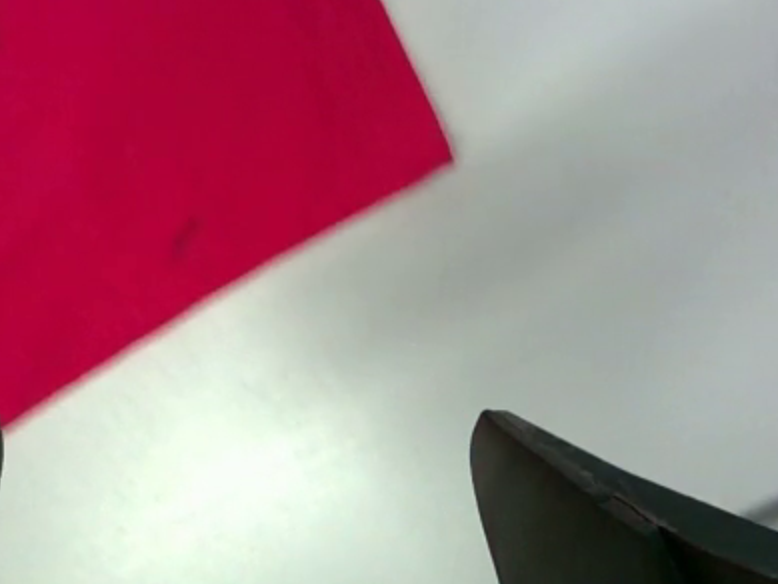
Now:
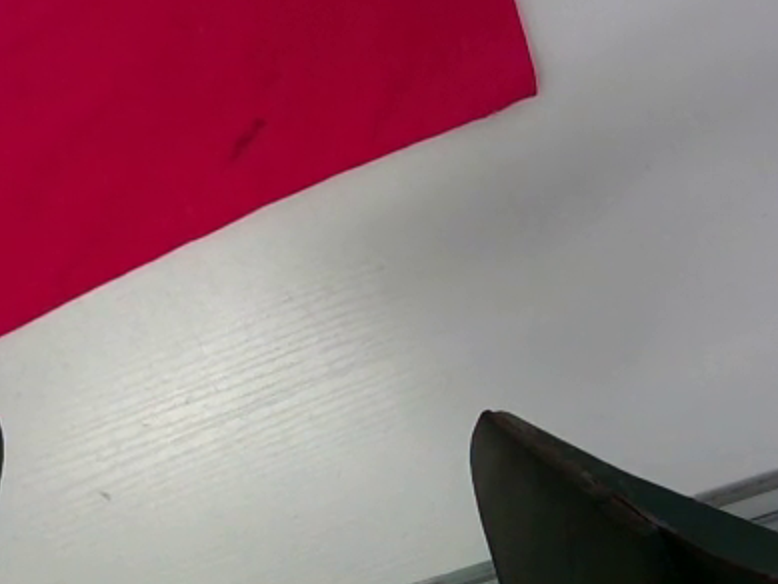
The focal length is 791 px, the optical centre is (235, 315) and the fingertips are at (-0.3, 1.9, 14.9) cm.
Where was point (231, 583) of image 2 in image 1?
out of view
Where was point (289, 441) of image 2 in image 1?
[267, 531]
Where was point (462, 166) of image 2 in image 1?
[392, 233]
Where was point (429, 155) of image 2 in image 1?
[358, 228]
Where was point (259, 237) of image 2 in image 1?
[205, 327]
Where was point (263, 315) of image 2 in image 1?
[221, 404]
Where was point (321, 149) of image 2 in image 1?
[254, 236]
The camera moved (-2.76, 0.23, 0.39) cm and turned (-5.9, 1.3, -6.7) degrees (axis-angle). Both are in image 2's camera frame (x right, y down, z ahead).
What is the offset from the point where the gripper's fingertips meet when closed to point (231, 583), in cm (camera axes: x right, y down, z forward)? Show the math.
Same point in image 1: out of view, so can't triangulate
Estimated depth ≈ 37.3 cm
Right of the camera = (x - centre x) × depth / focal length = (231 - 235) × 37.3 / 791 = -0.2 cm
Down from the camera = (y - centre y) × depth / focal length = (583 - 315) × 37.3 / 791 = 12.6 cm
From the fingertips = (right, down, depth) - fingertips = (-0.2, 12.6, 37.3) - (-0.3, 1.9, 14.9) = (0.1, 10.7, 22.4) cm
Between the fingers? no
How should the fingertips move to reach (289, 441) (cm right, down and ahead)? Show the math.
Same point in image 1: (267, 531)
Lens distortion: small
Without the rotation = (267, 531) rotated by (5.9, -1.3, 6.7) degrees = (228, 447)
Shift in x = 228 - 289 = -61 px
Pixels from centre = 228 - 235 = -7 px
Depth = (focal length × move right - pixels from centre × move ahead) / shift = (791 × (-2.76) - (-7) × 0.39) / (-61) = (-2183.16 - (-2.73)) / (-61) = -2180.43 / (-61) = 35.7 cm
Right of the camera = (x - centre x) × depth / focal length = (289 - 235) × 35.7 / 791 = 2.4 cm
Down from the camera = (y - centre y) × depth / focal length = (441 - 315) × 35.7 / 791 = 5.7 cm
From the fingertips = (right, down, depth) - fingertips = (2.4, 5.7, 35.7) - (-0.3, 1.9, 14.9) = (2.7, 3.8, 20.8) cm
Between the fingers? no
